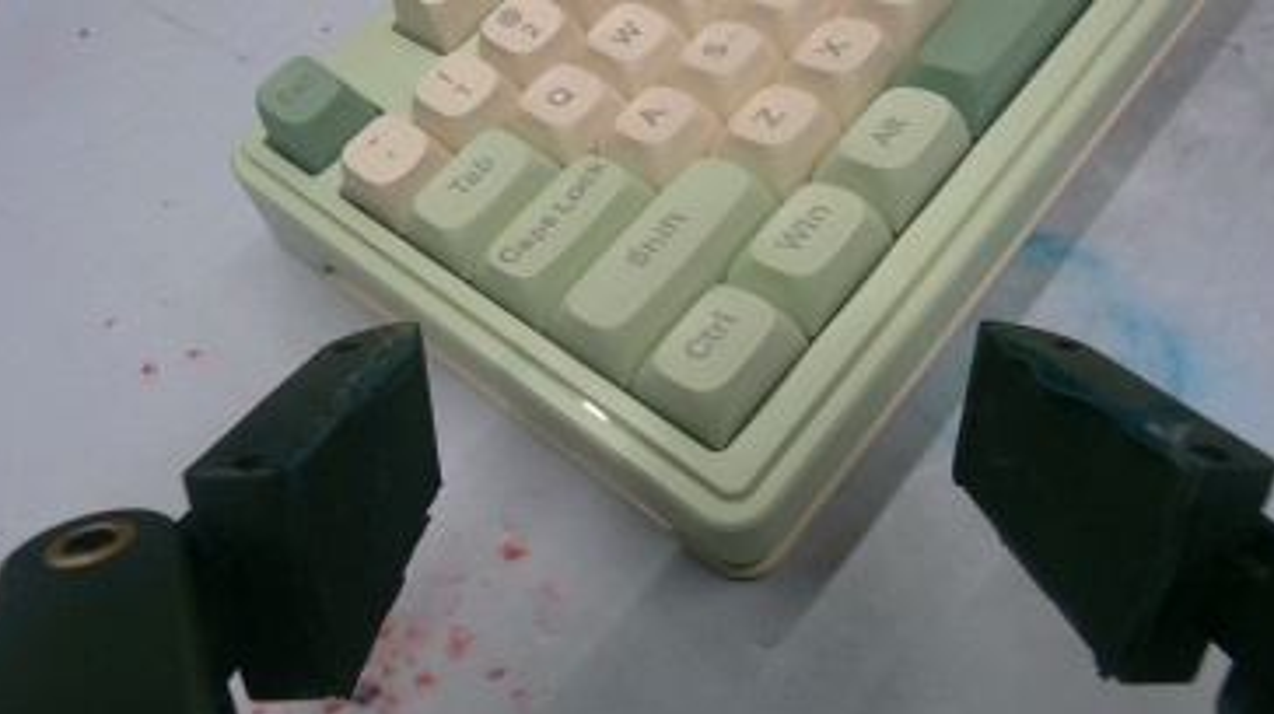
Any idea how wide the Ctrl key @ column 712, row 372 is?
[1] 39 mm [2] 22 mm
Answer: [2]
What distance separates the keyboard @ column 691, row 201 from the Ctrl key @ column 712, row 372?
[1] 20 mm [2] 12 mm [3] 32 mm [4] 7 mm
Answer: [3]
